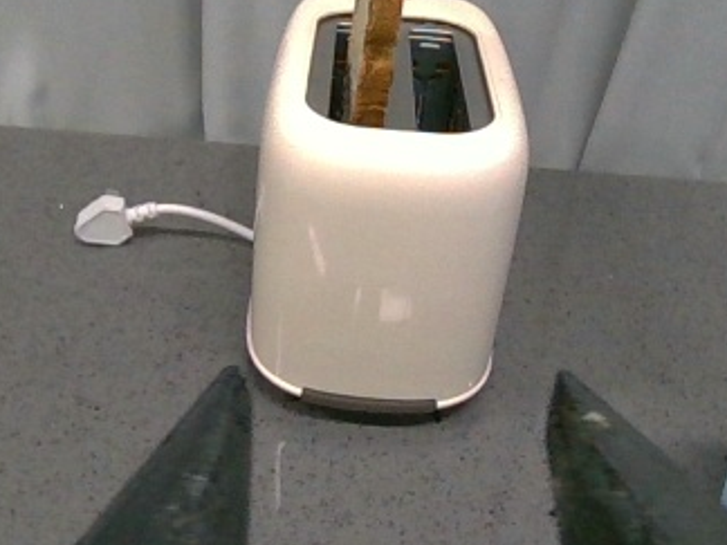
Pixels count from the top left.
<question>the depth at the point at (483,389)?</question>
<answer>0.521m</answer>
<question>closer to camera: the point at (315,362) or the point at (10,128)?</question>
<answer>The point at (315,362)</answer>
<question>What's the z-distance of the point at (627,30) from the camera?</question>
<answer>0.667m</answer>
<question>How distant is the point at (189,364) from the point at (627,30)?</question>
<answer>0.406m</answer>
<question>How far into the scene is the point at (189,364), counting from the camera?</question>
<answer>0.512m</answer>
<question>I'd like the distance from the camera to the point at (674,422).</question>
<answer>0.515m</answer>
